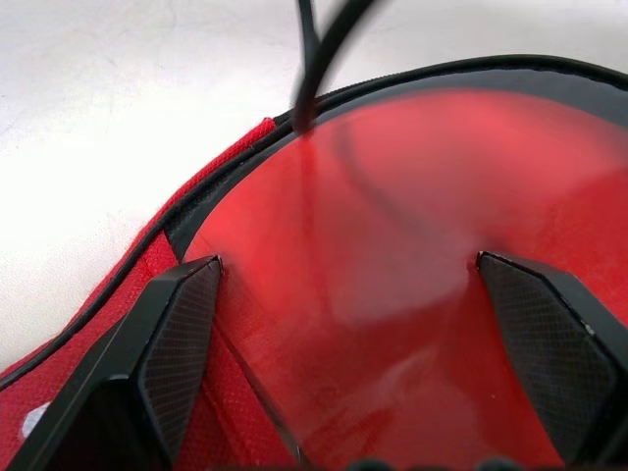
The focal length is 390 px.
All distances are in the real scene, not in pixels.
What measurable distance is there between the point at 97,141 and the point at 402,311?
0.435 ft

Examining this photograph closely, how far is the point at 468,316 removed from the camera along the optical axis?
3.84 inches

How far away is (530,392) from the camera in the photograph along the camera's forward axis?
0.252 feet

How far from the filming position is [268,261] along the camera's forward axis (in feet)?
0.35

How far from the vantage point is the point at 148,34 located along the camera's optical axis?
7.37 inches

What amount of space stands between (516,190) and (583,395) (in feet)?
0.21

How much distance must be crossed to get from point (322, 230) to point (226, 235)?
0.03 meters

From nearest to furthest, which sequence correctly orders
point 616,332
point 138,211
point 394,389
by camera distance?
point 616,332
point 394,389
point 138,211

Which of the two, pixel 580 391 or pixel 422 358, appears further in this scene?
pixel 422 358

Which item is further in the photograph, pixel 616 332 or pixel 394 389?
pixel 394 389

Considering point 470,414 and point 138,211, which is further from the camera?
point 138,211

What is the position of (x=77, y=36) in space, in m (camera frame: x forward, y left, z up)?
(0.189, 0.113, 0.096)

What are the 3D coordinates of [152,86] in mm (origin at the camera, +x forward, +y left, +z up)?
(169, 67, 64)

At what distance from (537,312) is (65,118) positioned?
181mm

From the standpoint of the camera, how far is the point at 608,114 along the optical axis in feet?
0.41

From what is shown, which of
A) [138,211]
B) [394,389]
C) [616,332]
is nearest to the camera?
[616,332]

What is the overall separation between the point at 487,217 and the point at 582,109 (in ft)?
0.18

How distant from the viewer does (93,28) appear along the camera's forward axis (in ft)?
0.63

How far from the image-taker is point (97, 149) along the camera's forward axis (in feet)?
0.49

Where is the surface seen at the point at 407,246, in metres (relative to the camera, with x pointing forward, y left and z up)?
(0.107, -0.028, -0.004)

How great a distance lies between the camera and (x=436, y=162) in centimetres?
11.8

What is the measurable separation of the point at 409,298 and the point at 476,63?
9.8cm

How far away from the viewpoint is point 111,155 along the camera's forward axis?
0.15 m
